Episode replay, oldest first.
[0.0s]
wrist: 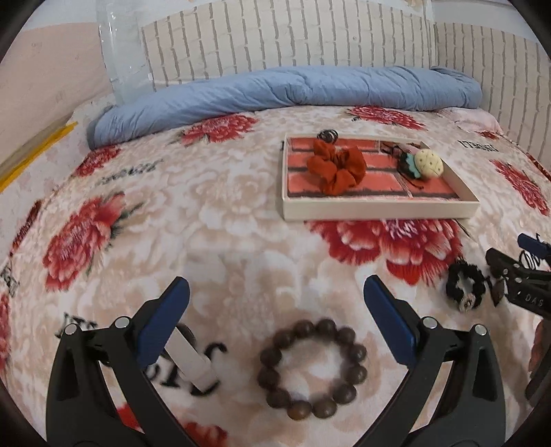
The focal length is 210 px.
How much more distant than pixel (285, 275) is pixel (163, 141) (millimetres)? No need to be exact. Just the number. 393
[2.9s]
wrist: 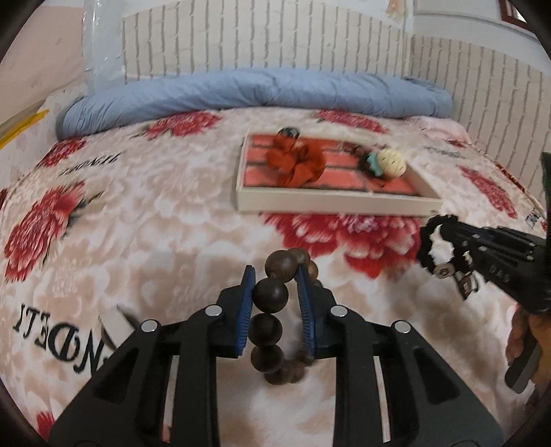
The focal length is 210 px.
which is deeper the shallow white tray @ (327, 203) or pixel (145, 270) shallow white tray @ (327, 203)
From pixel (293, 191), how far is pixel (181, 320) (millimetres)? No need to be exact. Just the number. 182
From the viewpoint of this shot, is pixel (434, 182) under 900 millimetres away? Yes
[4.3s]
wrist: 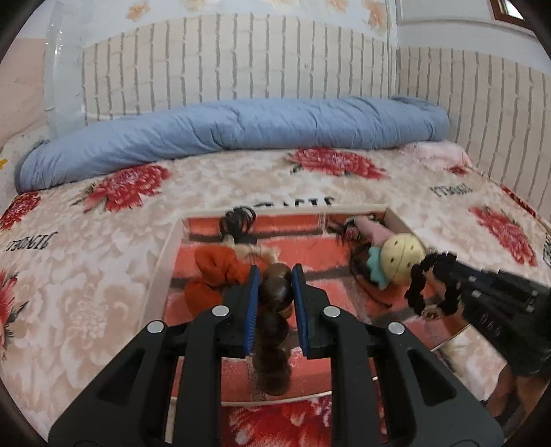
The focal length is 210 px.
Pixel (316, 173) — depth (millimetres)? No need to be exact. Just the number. 482
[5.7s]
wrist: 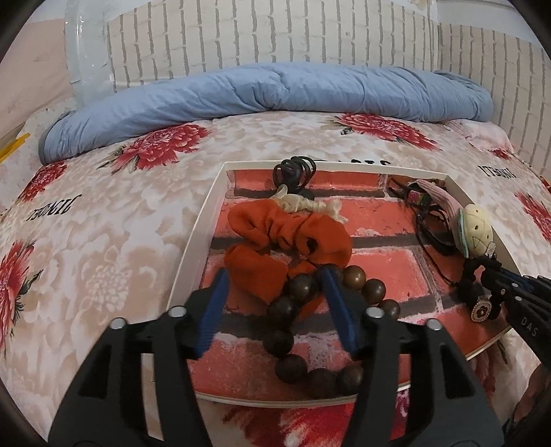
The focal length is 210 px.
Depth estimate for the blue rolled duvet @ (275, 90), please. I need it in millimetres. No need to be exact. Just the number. 512
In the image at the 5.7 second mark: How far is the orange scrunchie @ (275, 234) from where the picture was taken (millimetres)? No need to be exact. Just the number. 150
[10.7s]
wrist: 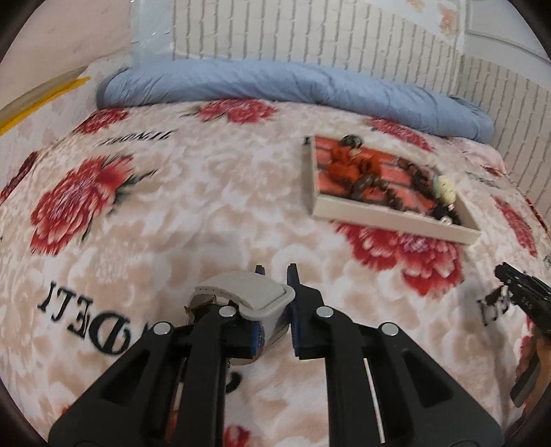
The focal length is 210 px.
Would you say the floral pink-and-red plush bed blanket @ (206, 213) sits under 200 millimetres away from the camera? No
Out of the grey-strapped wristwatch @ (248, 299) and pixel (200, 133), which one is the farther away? pixel (200, 133)
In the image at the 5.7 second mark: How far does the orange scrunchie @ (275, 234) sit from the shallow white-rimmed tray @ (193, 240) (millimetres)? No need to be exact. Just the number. 65
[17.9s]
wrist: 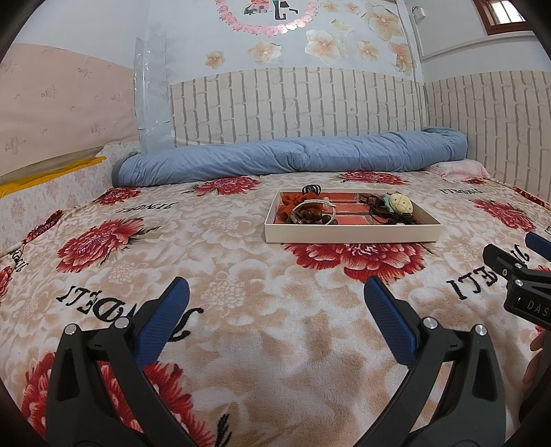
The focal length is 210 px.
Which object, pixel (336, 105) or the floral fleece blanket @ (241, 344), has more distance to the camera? pixel (336, 105)
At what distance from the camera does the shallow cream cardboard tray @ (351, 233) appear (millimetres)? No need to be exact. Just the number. 329
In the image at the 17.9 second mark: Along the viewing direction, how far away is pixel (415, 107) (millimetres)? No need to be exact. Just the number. 1163
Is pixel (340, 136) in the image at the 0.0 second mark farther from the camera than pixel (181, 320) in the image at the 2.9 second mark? Yes
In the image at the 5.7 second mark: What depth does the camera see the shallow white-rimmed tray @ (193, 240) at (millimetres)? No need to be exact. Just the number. 157
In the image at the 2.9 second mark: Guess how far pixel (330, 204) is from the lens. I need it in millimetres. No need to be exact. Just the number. 263
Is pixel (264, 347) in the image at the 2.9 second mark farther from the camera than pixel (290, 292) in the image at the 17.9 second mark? No
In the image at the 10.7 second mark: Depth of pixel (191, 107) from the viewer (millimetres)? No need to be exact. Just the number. 606
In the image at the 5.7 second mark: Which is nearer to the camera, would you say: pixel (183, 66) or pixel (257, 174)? pixel (257, 174)
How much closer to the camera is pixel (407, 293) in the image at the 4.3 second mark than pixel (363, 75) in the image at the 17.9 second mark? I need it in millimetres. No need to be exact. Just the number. 927
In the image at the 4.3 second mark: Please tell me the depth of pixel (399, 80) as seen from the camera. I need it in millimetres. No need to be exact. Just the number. 985
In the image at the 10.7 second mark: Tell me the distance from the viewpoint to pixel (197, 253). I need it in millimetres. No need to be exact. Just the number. 215
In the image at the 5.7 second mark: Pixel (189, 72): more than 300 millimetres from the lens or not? Yes
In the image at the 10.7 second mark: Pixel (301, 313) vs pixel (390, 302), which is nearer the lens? pixel (301, 313)
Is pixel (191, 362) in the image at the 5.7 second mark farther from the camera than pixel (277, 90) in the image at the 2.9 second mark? No
